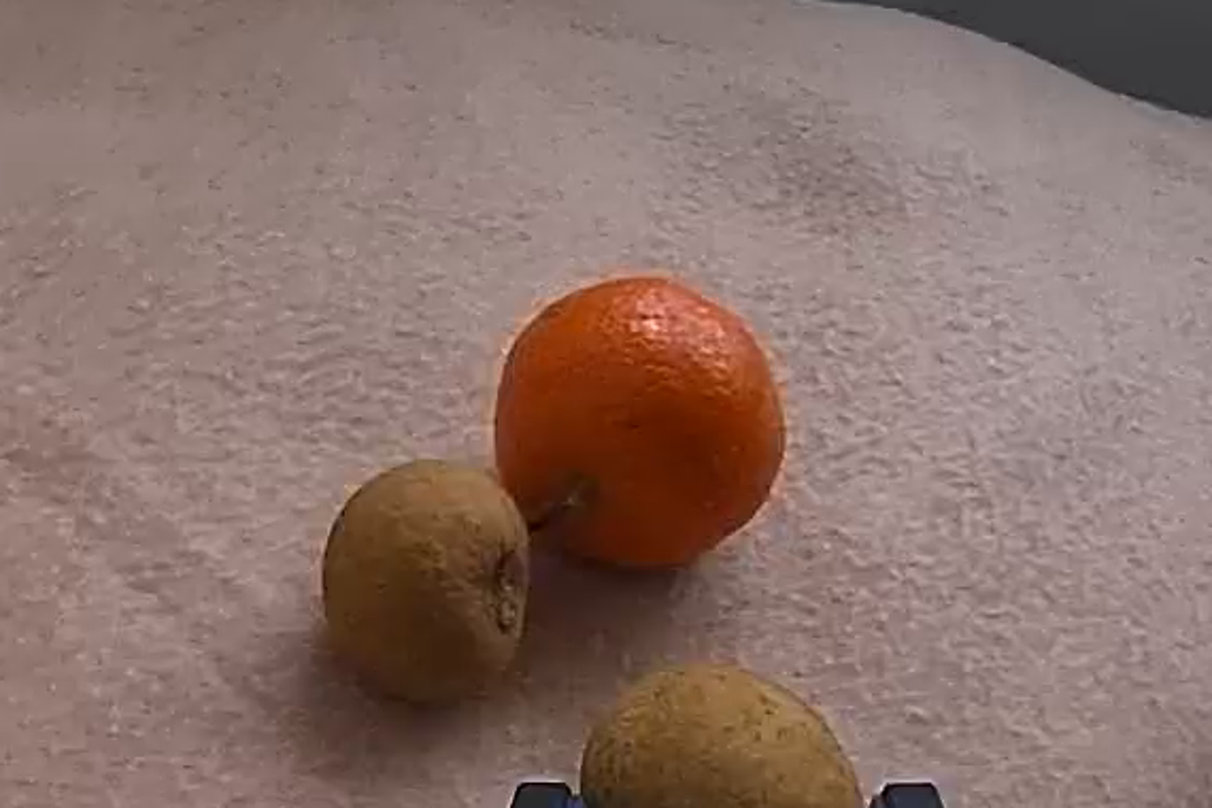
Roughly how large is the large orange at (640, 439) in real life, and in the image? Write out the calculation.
Actual size ~ 3.6 cm
Edge pixels: (640, 275), (640, 566)
Size in the image = 566 - 275 = 291 px
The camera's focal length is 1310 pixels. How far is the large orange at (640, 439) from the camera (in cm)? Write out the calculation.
Depth = focal length * actual size / size in the image = 1310 * 3.6 / 291 = 16.2 cm
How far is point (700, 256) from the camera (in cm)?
22.1
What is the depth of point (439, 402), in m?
0.182
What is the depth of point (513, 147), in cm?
22.5
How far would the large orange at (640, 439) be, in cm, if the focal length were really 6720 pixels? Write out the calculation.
Depth = focal length * actual size / size in the image = 6720 * 3.6 / 291 = 83.1 cm
